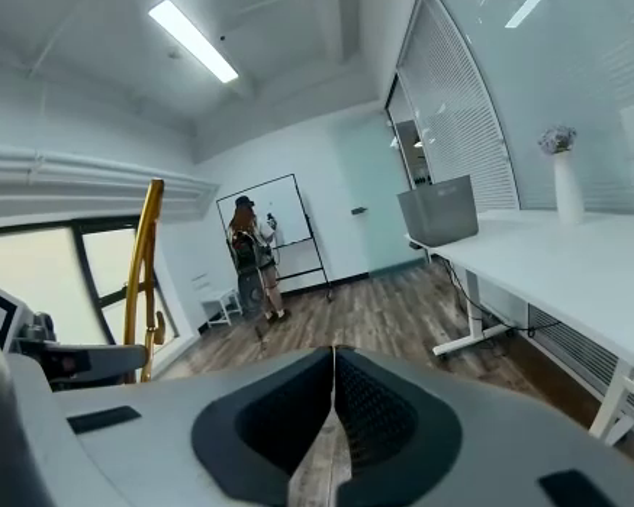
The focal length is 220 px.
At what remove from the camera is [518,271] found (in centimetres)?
36.9

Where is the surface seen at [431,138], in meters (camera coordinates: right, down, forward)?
(1.035, -1.046, 1.677)

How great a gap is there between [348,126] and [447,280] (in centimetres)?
246.7

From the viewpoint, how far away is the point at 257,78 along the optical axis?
2.863 m

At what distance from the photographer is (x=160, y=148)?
2650 millimetres

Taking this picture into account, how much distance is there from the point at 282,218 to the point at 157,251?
5.645 feet

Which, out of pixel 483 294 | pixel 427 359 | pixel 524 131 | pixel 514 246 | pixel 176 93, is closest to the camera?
pixel 514 246

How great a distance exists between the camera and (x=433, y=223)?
29.28 inches

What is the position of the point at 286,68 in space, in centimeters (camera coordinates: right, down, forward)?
(-54.7, -292.9, 282.4)

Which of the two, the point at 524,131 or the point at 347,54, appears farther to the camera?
the point at 347,54

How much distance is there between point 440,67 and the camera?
1103mm

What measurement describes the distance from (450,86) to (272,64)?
2820 mm

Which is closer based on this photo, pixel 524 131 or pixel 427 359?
pixel 524 131

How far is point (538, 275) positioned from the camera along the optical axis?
1.044ft

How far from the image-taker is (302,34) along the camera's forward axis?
2.175m

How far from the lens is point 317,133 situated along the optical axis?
296.1cm

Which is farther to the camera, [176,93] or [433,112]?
[176,93]

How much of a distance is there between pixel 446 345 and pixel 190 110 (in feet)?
14.681

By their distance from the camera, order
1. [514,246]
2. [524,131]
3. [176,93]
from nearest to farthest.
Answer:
[514,246]
[524,131]
[176,93]

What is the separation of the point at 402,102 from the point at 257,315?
3.493 metres

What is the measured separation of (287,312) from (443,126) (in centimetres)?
263.5

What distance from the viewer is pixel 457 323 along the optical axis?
56.03 inches

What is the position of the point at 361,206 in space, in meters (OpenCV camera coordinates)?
(0.628, -0.659, 2.979)
